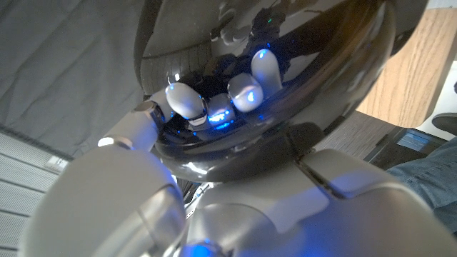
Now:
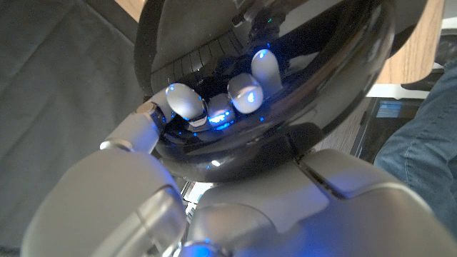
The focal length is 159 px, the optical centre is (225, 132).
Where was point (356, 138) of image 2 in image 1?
[366, 157]
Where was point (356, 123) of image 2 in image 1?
[372, 143]
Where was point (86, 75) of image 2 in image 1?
[129, 19]
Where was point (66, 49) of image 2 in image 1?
out of view
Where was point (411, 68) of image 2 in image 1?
[399, 115]
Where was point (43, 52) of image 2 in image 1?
out of view
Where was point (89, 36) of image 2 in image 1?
out of view
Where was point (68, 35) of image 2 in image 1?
out of view
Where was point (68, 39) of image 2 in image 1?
out of view
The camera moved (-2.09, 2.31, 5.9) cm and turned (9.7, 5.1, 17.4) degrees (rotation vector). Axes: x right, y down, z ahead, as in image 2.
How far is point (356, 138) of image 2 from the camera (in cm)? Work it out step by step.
Same point in image 1: (366, 157)
Lens distortion: small
Corrected for the turn = (366, 157) rotated by (-9.7, -5.1, -17.4) degrees = (350, 143)
Disparity in x = 350 - 356 = -6 px, too small to triangulate
Depth by eye ≈ 135.6 cm
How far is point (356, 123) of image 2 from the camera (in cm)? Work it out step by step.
Same point in image 1: (372, 143)
Lens distortion: small
Corrected for the turn = (372, 143) rotated by (-9.7, -5.1, -17.4) degrees = (349, 128)
Disparity in x = 349 - 356 = -7 px, too small to triangulate
Depth by eye ≈ 141.3 cm
